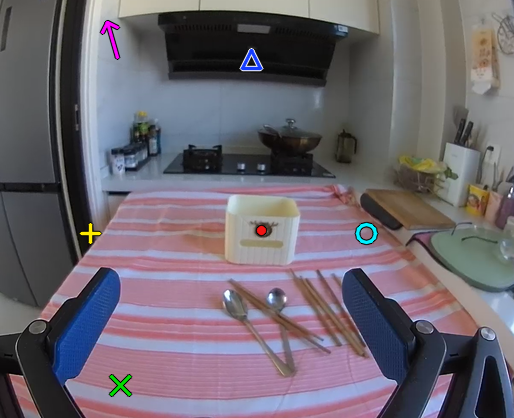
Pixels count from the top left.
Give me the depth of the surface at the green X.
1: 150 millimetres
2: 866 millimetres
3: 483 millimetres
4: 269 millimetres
4
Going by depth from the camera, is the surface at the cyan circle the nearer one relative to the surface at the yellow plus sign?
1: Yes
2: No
1
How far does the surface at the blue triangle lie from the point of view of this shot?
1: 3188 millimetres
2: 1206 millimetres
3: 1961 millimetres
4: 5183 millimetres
2
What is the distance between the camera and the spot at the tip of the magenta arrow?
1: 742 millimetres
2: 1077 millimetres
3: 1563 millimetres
1
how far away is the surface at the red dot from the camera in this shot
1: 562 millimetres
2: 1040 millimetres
1
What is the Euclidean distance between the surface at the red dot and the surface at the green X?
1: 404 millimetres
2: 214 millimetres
1
